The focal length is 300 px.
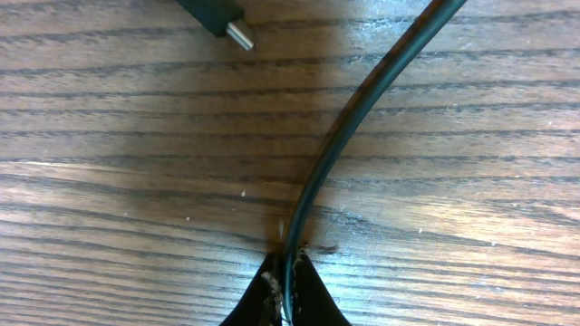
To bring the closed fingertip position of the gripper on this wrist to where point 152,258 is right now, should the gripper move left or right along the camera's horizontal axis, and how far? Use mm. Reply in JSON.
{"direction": "left", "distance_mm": 44}

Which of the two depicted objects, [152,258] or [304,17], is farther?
[152,258]

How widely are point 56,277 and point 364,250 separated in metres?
0.105

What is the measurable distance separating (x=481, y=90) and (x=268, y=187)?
62 mm

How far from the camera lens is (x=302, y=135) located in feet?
0.259

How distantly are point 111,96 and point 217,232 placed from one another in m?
0.048

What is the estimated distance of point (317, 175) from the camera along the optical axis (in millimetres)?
82

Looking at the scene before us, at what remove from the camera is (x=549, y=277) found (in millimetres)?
97

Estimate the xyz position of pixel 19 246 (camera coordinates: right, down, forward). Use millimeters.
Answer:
(-89, 27, 95)

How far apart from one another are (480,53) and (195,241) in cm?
9.5

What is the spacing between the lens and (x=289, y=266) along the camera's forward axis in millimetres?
92

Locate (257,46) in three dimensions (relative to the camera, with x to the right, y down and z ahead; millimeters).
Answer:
(-8, -28, 71)

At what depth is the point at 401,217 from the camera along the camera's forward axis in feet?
0.291

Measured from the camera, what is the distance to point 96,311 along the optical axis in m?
0.106

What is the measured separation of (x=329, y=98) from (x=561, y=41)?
5.7cm

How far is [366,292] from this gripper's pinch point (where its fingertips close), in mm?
29

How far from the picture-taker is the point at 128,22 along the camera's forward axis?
69 millimetres

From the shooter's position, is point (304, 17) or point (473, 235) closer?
point (304, 17)

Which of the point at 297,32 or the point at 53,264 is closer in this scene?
the point at 297,32

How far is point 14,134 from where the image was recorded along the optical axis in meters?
0.081

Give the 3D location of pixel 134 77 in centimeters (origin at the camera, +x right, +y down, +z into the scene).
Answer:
(-4.0, -2.2, 7.4)

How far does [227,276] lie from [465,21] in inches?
3.92

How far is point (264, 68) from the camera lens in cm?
7.2

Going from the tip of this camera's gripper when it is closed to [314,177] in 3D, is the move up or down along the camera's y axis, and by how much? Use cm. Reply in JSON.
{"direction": "up", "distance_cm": 3.0}

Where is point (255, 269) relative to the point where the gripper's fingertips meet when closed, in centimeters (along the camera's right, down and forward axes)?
(-1.1, 0.1, 0.2)
